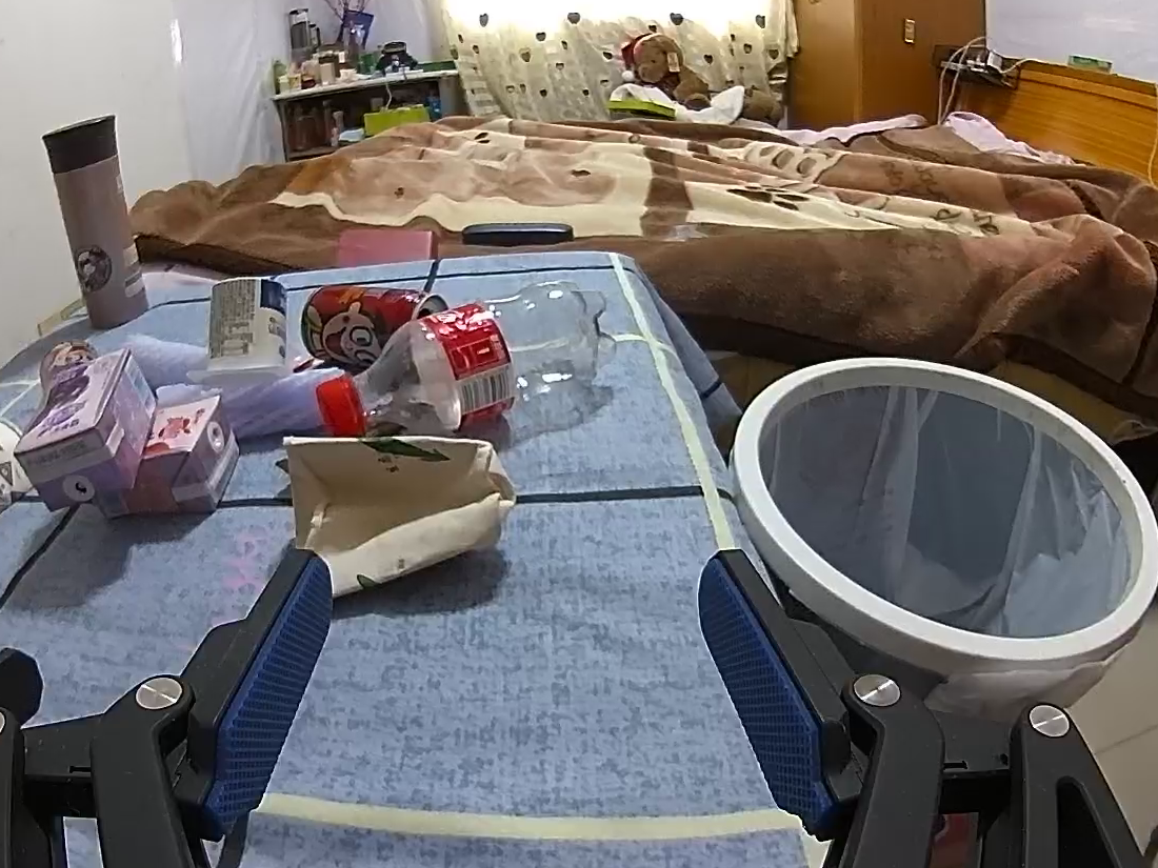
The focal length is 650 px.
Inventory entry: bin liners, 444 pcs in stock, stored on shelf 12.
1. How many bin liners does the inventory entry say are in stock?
The entry lists 444 pcs of bin liners in stock.
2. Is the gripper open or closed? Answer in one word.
Open
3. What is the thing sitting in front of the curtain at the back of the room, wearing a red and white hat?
A brown teddy bear
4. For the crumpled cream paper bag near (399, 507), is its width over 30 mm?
yep
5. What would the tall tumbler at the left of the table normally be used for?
Holding drinks
